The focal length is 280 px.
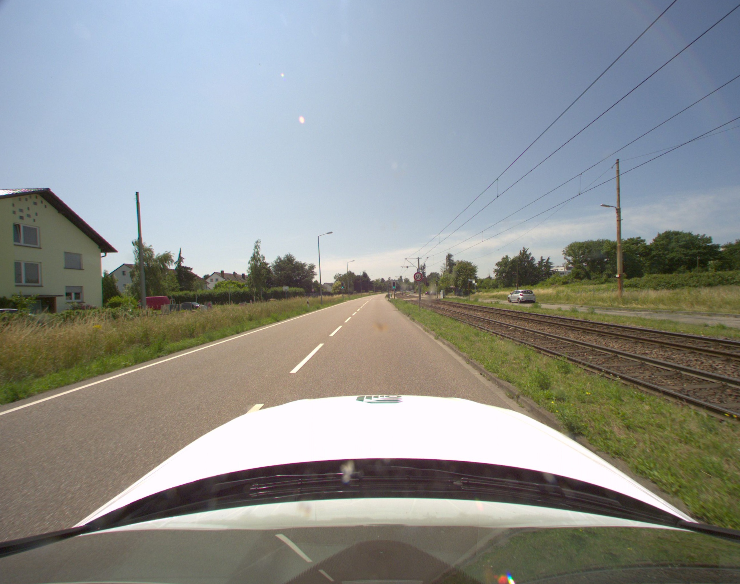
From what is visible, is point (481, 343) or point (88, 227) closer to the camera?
point (481, 343)

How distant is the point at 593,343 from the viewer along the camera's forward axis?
784 cm

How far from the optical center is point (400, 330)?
34.9 feet

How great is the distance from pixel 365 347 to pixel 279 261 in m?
70.5

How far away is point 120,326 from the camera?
8272mm

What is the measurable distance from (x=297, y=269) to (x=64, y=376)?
6915 centimetres

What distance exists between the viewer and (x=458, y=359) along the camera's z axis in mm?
5842

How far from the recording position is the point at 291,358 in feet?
20.9

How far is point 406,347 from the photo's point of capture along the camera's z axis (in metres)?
7.23

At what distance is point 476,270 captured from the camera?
60.7m

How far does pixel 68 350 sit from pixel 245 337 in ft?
13.6

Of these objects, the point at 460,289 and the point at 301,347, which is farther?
the point at 460,289

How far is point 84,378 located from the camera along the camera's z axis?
5.33m

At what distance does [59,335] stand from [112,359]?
2054mm

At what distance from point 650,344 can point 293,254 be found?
73325 millimetres

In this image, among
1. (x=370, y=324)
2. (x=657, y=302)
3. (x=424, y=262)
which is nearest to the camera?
(x=370, y=324)

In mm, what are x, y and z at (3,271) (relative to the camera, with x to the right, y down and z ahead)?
(-23942, -1202, 17832)

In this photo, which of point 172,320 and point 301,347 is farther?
point 172,320

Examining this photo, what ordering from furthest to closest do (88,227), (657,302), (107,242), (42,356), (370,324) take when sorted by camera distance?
(107,242)
(88,227)
(657,302)
(370,324)
(42,356)

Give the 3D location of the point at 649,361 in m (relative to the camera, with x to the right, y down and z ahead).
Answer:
(6.14, 1.57, 6.19)

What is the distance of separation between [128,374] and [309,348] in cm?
369

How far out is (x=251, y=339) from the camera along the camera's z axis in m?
9.29

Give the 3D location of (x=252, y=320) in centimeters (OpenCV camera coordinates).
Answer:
(-674, 166, 1519)
